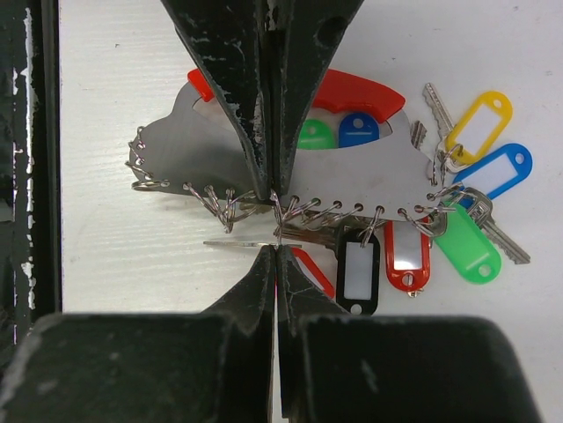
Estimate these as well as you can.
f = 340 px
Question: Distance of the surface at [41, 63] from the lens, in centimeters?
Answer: 19.3

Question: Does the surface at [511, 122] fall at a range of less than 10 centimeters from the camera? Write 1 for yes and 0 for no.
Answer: 0

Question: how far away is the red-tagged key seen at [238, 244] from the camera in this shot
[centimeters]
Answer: 18.5

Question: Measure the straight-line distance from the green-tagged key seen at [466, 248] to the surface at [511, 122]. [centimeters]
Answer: 7.8

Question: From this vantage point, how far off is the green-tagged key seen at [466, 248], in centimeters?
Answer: 18.4

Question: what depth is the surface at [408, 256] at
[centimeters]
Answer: 18.2

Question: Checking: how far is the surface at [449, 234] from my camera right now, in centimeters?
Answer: 18.5

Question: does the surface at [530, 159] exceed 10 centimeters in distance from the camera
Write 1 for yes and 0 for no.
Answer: 1

